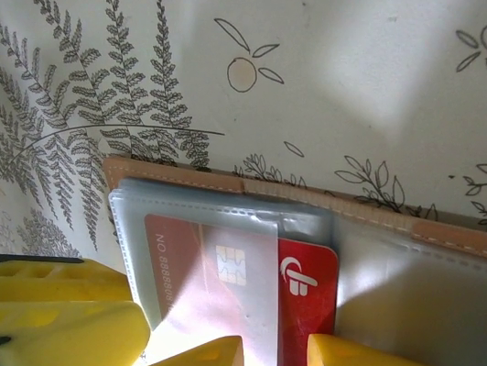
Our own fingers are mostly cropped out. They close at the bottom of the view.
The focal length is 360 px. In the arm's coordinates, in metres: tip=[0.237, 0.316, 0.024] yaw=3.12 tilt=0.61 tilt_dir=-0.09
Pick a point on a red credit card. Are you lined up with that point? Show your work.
Red credit card: at (308, 266)
Where the gripper would land if lowered vertically: (287, 343)
Offset right in the image ≈ 0.006 m
Offset up in the image ≈ 0.026 m
Image right, in the arm's axes = (cos(yaw), sin(yaw)) = (cos(3.12), sin(3.12)) = (-1.000, 0.022)
Image up, in the arm's axes = (-sin(yaw), cos(yaw)) = (-0.022, -1.000)
Move = offset right × image right + offset up × image up = 0.006 × (-1.000, 0.022) + 0.026 × (-0.022, -1.000) = (-0.007, -0.026) m
Goal = tip + move = (0.237, 0.316) + (-0.007, -0.026) = (0.230, 0.290) m
Distance to move = √((-0.007)² + (-0.026)²) = 0.027 m
Lined up (within 0.02 m)? 0.027 ≥ 0.02, so no
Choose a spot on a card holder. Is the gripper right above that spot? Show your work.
Card holder: at (465, 303)
Where the gripper would land if lowered vertically: (287, 343)
Offset right in the image ≈ 0.039 m
Offset up in the image ≈ 0.027 m
Image right, in the arm's axes = (cos(yaw), sin(yaw)) = (cos(3.12), sin(3.12)) = (-1.000, 0.022)
Image up, in the arm's axes = (-sin(yaw), cos(yaw)) = (-0.022, -1.000)
Move = offset right × image right + offset up × image up = 0.039 × (-1.000, 0.022) + 0.027 × (-0.022, -1.000) = (-0.040, -0.026) m
Goal = tip + move = (0.237, 0.316) + (-0.040, -0.026) = (0.197, 0.290) m
Distance to move = √((-0.040)² + (-0.026)²) = 0.048 m
Lined up (within 0.02 m)? 0.048 ≥ 0.02, so no
